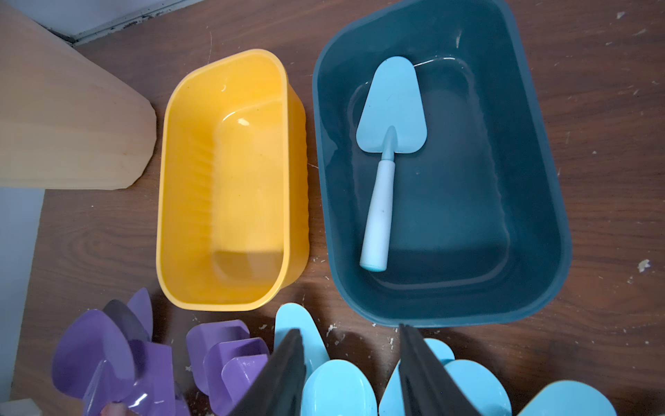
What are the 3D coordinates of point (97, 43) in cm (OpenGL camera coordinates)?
(-46.6, 29.8, -45.3)

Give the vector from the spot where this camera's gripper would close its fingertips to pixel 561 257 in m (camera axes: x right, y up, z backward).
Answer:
(0.148, 0.020, -0.059)

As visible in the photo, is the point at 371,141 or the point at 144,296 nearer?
the point at 371,141

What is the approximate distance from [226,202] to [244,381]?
0.202 meters

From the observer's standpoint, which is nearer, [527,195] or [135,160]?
[527,195]

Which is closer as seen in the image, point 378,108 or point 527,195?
point 527,195

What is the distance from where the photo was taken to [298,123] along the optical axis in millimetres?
258

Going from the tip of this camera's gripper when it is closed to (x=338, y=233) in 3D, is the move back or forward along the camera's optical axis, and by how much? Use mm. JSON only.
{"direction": "forward", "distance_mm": 112}

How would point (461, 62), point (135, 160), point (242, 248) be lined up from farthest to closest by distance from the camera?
point (135, 160)
point (242, 248)
point (461, 62)

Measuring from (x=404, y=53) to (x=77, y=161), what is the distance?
0.405 metres

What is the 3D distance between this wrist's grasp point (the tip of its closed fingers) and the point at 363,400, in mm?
175

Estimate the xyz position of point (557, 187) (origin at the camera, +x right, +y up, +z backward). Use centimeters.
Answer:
(15.2, 1.4, -16.0)

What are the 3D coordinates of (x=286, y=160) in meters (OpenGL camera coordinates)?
(-0.048, 0.043, -0.228)

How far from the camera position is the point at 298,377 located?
91 millimetres

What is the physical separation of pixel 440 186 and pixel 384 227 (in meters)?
0.074

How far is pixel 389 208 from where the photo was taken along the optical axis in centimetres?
22.6

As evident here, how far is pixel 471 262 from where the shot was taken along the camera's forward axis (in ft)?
0.720

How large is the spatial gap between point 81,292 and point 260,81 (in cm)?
43.5

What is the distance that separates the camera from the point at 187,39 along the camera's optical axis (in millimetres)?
379

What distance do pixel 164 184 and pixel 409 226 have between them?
0.280 m

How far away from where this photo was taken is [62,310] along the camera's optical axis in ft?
1.260

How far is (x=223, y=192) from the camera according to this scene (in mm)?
329

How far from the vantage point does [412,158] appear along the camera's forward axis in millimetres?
248

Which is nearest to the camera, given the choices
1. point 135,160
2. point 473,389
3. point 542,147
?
point 542,147

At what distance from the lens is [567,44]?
232mm

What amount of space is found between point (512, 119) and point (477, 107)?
0.168ft

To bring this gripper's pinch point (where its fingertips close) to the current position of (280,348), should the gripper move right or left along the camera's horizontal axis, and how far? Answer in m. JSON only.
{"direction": "left", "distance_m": 0.021}
